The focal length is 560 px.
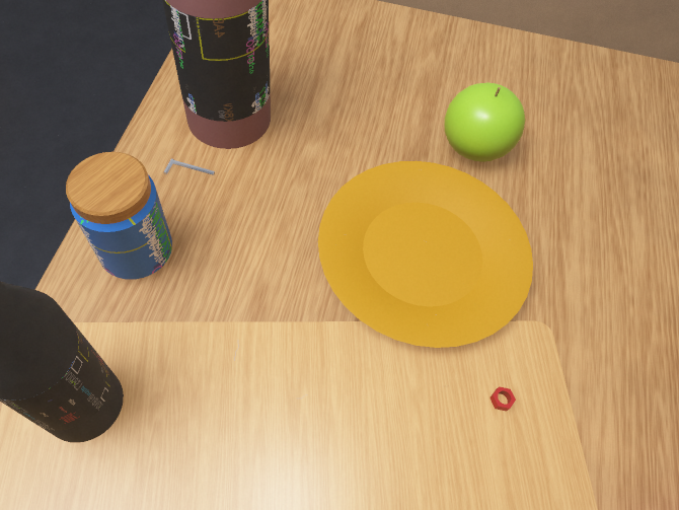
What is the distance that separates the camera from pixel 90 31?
153.3 cm

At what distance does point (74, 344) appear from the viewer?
0.33 m

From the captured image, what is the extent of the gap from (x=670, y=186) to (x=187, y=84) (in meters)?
0.50

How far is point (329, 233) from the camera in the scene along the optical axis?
511 millimetres

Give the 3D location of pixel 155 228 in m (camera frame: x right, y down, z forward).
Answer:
(-0.148, -0.021, 0.449)

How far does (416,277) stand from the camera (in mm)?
508

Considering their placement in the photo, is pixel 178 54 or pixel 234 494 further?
pixel 178 54

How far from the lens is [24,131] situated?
1.34m

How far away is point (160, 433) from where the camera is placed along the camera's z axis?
0.42 metres

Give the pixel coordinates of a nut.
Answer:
(507, 394)

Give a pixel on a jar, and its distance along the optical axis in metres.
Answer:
(120, 214), 0.406 metres

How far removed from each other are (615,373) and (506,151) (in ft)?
0.74

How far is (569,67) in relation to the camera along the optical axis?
26.69 inches

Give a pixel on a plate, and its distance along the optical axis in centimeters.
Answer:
[425, 253], 52.1 centimeters

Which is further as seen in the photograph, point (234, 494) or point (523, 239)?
point (523, 239)

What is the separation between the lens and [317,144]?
1.919 ft

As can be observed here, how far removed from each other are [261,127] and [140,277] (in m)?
0.20

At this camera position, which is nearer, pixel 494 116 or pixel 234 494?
pixel 234 494

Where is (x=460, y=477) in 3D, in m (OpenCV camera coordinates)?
(0.091, 0.167, 0.430)

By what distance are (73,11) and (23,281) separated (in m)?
0.86

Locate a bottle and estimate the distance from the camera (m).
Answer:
[14,341], 0.284 m
